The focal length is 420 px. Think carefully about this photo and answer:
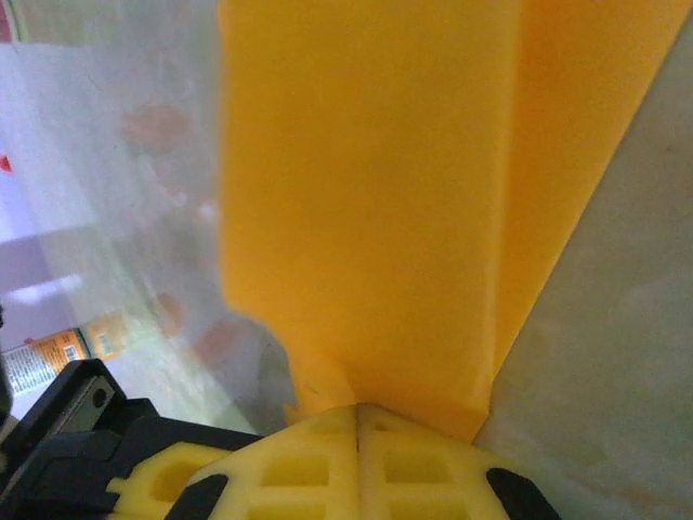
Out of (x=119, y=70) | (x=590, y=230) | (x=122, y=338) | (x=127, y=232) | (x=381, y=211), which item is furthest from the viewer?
(x=122, y=338)

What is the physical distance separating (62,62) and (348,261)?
0.195 m

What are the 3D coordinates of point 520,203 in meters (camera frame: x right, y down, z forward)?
(0.022, -0.007, 0.054)

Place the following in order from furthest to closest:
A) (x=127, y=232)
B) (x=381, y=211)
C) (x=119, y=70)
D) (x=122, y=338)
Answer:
(x=122, y=338) > (x=127, y=232) > (x=119, y=70) > (x=381, y=211)

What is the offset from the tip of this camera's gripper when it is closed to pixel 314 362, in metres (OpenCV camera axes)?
(-0.010, -0.013, 0.006)

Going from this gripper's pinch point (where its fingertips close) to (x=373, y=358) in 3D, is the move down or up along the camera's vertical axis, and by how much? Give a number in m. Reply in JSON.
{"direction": "up", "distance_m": 0.017}

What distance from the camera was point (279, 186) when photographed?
0.288 feet

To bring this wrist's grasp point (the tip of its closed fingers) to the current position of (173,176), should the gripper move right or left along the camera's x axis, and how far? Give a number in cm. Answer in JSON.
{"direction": "left", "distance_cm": 5.8}

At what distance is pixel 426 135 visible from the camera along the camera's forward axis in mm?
61

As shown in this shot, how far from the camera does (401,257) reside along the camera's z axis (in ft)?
0.233

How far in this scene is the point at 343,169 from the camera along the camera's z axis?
0.241ft

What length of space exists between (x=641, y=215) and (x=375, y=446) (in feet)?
0.172

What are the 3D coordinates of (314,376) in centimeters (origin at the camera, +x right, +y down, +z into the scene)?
(-0.9, 2.8, 10.3)

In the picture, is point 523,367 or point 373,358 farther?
point 373,358

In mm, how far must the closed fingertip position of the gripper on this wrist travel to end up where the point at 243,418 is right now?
79

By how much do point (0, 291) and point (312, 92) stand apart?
692 millimetres

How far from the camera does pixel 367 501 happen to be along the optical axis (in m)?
0.057

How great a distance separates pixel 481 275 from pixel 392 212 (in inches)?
0.70

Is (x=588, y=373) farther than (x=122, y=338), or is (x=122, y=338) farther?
(x=122, y=338)

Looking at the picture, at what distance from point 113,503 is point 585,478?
99 mm

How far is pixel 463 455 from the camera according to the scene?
0.222 feet

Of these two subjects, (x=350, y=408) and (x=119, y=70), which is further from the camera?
(x=119, y=70)

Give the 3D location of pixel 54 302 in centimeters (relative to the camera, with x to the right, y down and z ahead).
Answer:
(-43.4, 6.2, 61.4)

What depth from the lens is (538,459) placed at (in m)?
0.064

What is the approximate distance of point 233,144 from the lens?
0.098 m

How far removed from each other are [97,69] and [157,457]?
141 mm

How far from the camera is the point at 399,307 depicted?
0.243ft
